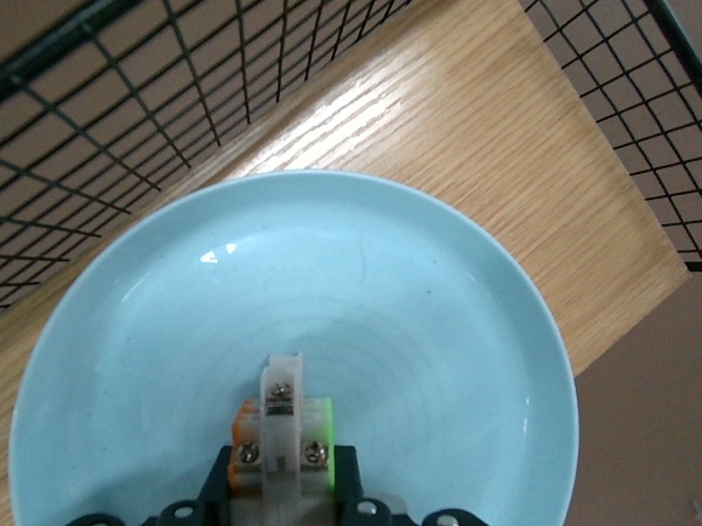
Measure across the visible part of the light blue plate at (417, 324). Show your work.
Actual size ≈ 18.1 cm
Edge pixels: (33, 354), (569, 369)
Apparent size = sqrt((569 - 33)^2 + (369 - 354)^2) = 536 px
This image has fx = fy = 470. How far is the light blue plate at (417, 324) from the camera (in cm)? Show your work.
Depth = focal length * actual size / apparent size = 470 * 18.1 / 536 = 15.9 cm
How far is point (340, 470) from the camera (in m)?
0.140
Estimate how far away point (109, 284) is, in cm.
14.7
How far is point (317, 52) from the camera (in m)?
0.164
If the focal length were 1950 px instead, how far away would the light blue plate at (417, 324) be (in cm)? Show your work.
Depth = focal length * actual size / apparent size = 1950 * 18.1 / 536 = 65.8 cm
